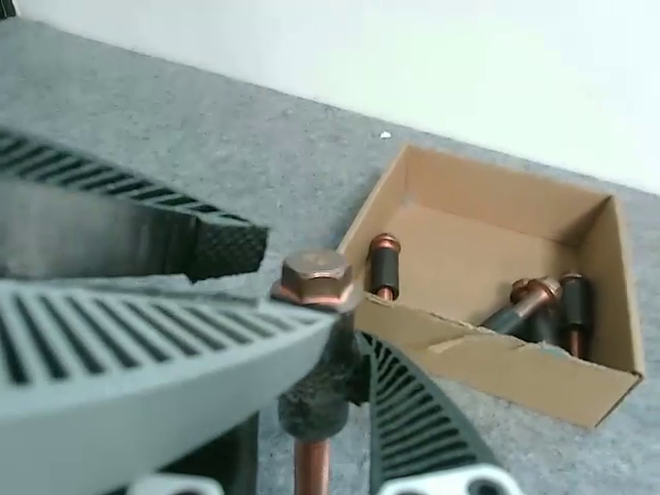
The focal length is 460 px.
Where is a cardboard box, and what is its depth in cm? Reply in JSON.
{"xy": [477, 226], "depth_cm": 36.1}
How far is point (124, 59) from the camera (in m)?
0.574
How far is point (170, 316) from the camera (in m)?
0.073
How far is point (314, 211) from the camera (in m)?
0.366
